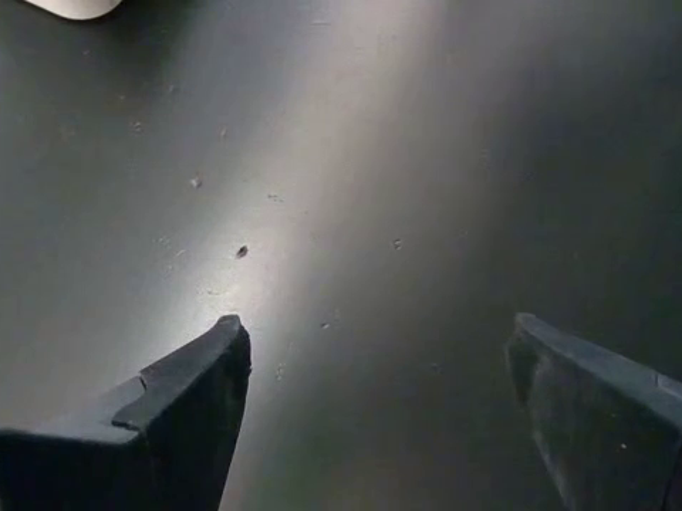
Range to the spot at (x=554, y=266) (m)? 0.237 m
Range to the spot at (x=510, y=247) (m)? 0.238 m
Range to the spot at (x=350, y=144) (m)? 0.248 m
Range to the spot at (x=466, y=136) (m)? 0.255 m
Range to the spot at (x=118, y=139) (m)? 0.239 m
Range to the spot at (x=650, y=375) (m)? 0.074 m
